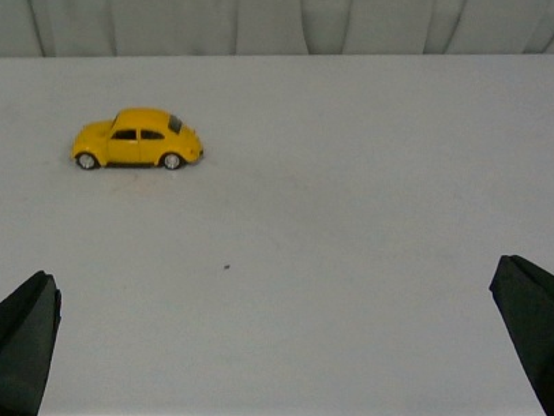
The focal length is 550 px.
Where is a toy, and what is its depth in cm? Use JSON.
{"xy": [143, 137], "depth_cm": 46.4}
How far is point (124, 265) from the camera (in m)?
0.385
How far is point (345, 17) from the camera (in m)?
0.657
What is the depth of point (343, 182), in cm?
47.6
